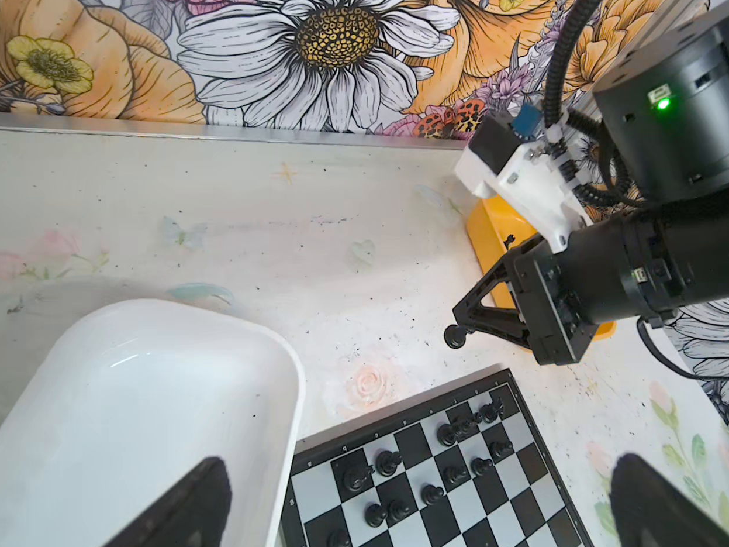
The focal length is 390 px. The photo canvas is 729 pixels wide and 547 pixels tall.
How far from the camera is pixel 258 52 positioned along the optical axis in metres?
0.48

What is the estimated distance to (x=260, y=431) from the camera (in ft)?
1.18

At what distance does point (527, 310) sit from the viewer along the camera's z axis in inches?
8.76

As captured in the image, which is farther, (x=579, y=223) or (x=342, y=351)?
(x=342, y=351)

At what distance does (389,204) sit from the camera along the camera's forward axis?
556 millimetres

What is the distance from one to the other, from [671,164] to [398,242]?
38.4cm

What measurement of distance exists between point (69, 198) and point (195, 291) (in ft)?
0.47

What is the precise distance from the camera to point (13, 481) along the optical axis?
0.29 meters

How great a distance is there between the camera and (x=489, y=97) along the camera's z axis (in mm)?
663

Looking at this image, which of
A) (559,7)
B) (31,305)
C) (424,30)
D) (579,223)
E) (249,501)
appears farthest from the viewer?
(559,7)

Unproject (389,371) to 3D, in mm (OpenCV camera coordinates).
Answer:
(29, 98, 429)

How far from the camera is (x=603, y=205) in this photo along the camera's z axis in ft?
0.72

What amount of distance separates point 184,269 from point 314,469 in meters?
0.22

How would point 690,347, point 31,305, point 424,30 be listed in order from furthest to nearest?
point 690,347, point 424,30, point 31,305

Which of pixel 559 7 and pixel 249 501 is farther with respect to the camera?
pixel 559 7

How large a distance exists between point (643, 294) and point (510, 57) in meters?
0.54

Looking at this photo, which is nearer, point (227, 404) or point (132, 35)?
point (227, 404)

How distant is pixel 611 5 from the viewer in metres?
0.57

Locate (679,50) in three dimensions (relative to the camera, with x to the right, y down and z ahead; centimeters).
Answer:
(12.3, -8.2, 13.4)

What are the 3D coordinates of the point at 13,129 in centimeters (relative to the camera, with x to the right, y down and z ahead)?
(-33.7, -13.3, 43.7)

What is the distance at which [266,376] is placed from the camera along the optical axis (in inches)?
14.49

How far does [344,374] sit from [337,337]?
0.125 feet

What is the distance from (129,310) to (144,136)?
244mm
